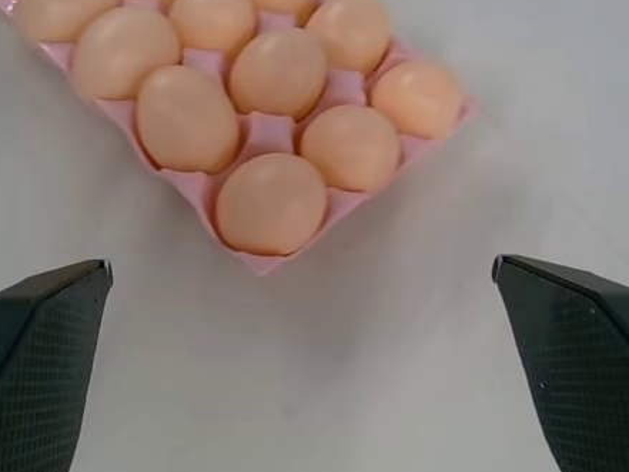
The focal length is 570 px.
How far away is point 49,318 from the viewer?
71 mm

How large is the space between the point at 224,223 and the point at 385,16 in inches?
4.79

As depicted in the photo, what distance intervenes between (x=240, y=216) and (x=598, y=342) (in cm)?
13.0

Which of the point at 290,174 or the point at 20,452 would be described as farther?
the point at 290,174

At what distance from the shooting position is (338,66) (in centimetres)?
24.0

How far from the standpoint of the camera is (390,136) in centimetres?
20.6

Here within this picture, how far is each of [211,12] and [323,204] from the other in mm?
98

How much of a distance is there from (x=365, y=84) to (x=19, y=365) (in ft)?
0.66

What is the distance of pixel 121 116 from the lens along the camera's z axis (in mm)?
206

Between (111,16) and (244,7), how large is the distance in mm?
54

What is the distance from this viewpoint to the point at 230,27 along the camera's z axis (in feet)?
0.74

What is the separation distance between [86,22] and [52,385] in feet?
0.64

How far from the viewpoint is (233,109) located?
0.687ft

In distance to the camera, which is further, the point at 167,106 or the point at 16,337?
the point at 167,106

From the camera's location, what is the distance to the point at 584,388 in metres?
0.08

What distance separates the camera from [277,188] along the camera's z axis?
0.612 ft

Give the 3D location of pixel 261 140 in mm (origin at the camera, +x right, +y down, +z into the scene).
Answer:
(-20, -36, 208)

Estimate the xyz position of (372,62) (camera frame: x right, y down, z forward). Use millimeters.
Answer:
(25, -75, 242)

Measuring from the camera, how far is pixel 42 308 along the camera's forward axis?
2.72 inches

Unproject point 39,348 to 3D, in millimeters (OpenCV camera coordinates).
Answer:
(-35, 14, 68)
